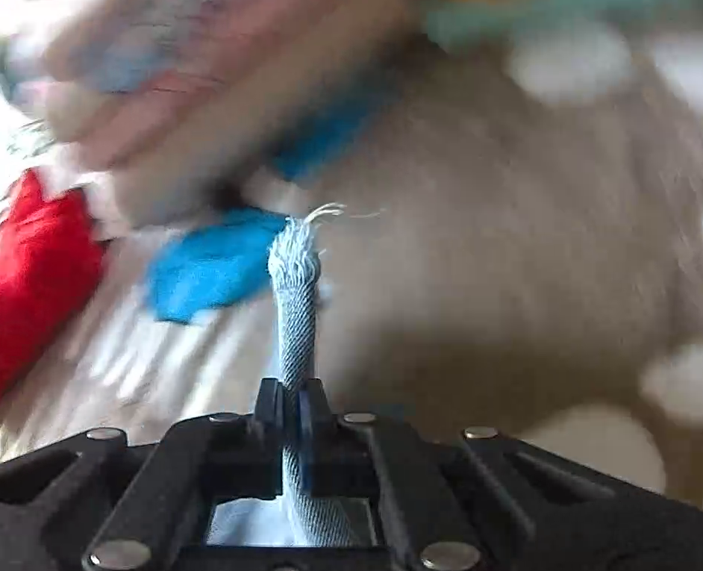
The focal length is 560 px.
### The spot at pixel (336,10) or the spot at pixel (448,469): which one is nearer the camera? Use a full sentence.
In this photo, of the spot at pixel (336,10) and the spot at pixel (448,469), the one closer to the camera is the spot at pixel (448,469).

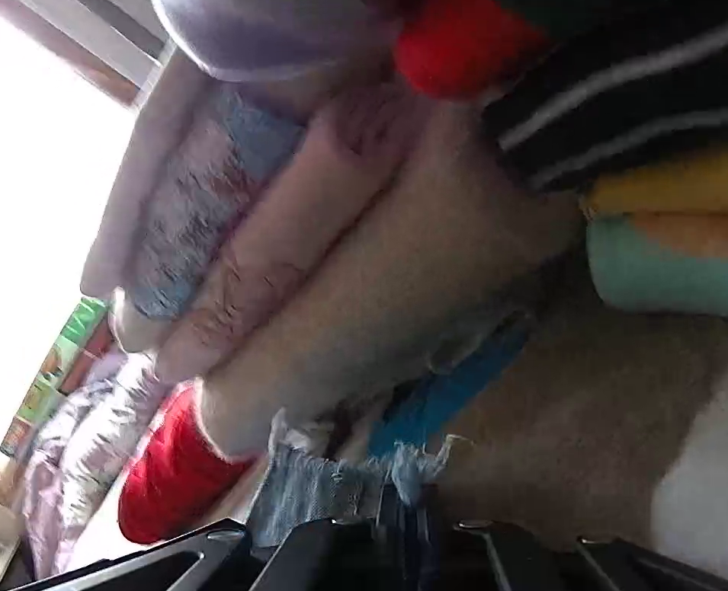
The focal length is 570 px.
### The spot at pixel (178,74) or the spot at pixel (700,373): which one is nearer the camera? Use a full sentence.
In this photo, of the spot at pixel (178,74) and the spot at pixel (700,373), the one closer to the camera is the spot at pixel (700,373).

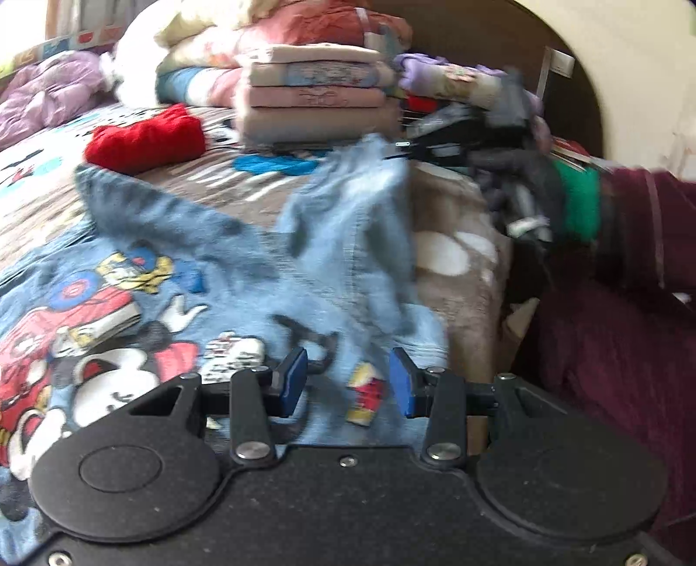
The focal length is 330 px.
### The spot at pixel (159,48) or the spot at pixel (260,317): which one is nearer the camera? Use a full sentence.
In this photo, of the spot at pixel (159,48) and the spot at pixel (260,317), the one closer to the camera is the spot at pixel (260,317).

